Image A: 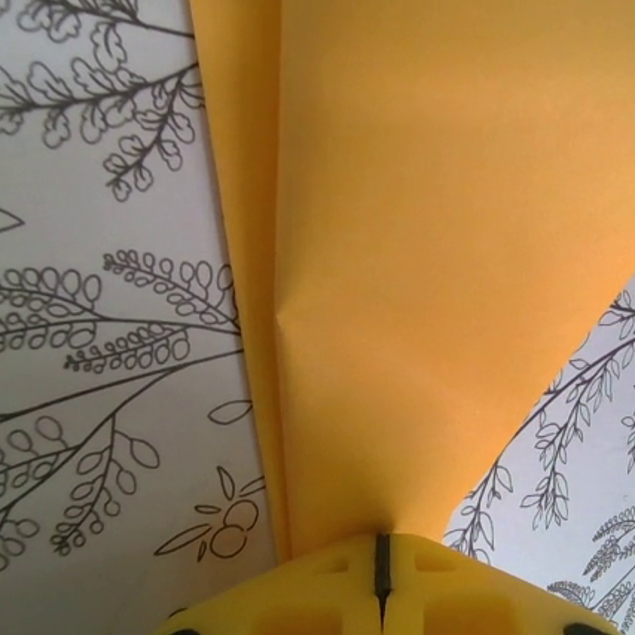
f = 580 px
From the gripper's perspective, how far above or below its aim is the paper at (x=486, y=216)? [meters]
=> Should be 0.054 m up.
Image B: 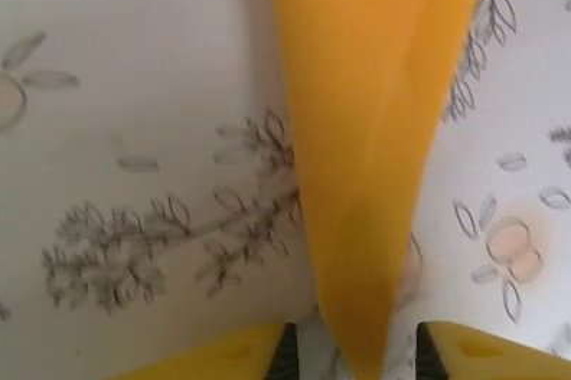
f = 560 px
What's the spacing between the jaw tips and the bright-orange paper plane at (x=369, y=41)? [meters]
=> 0.050 m from the fingertips.
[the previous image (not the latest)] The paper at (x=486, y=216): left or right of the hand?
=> I'm going with right.
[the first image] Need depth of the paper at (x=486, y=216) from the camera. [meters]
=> Depth: 0.080 m.
